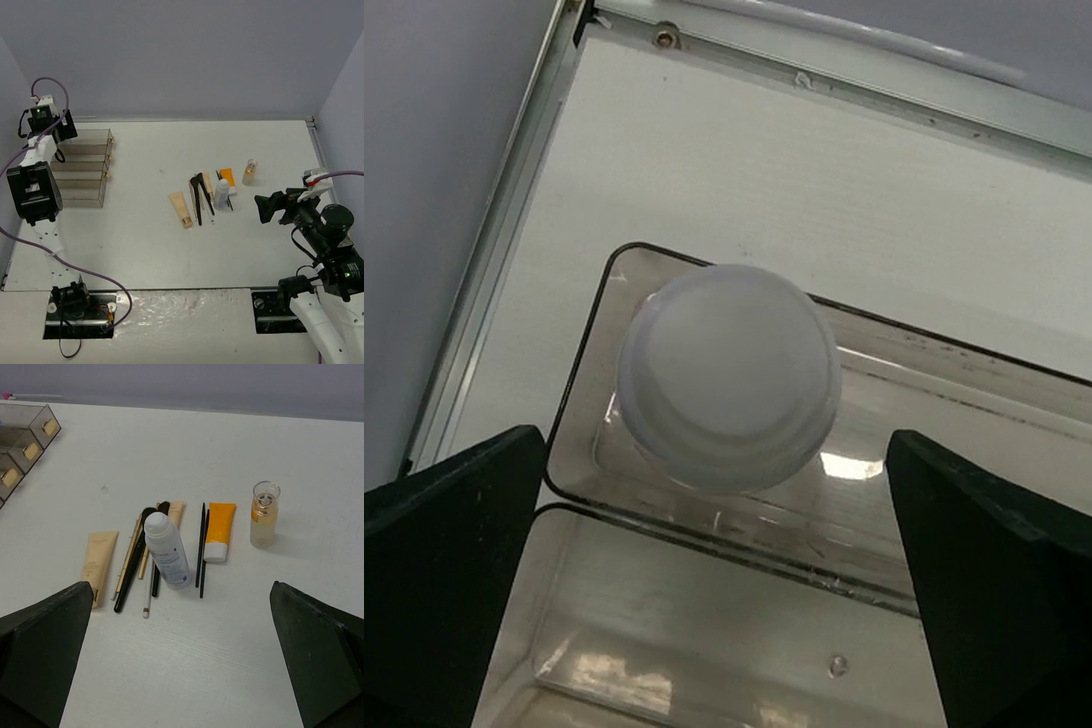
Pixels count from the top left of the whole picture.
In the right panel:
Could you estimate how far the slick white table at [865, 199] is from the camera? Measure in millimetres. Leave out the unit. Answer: 242
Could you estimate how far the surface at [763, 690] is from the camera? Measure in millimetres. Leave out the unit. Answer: 218
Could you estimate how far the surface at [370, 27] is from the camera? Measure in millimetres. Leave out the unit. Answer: 180
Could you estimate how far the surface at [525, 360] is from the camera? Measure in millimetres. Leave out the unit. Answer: 234
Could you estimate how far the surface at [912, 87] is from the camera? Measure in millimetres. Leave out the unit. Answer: 261
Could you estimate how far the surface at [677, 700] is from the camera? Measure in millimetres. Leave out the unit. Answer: 216
